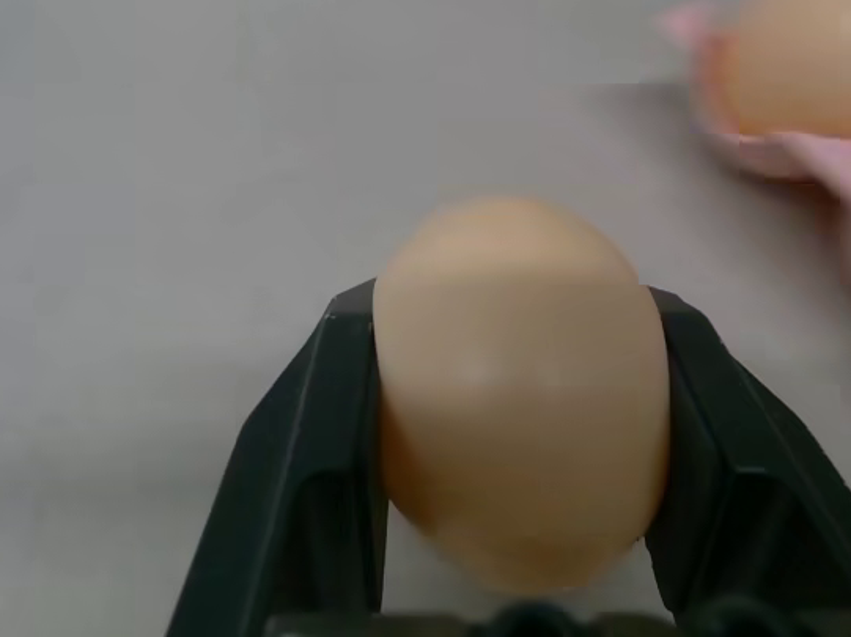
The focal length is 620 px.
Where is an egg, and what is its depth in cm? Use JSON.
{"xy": [519, 337], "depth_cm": 6.6}
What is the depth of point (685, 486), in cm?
6.6
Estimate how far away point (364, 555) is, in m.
0.063
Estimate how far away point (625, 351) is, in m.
0.068
